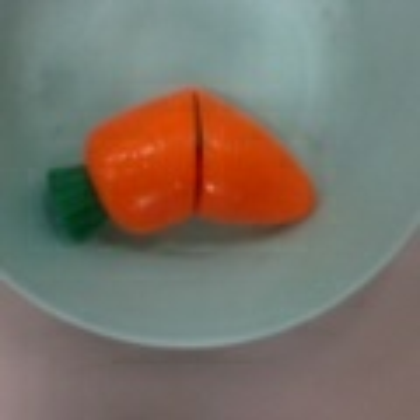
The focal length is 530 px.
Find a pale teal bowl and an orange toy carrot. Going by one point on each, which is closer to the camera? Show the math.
Pale teal bowl: pixel (337, 82), depth ≈ 16.0 cm
Orange toy carrot: pixel (138, 173), depth ≈ 13.5 cm
Comparison: 13.5 < 16.0
Closer to the camera: orange toy carrot
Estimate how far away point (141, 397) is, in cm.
20.4
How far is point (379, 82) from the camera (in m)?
0.150
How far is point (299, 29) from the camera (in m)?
0.159
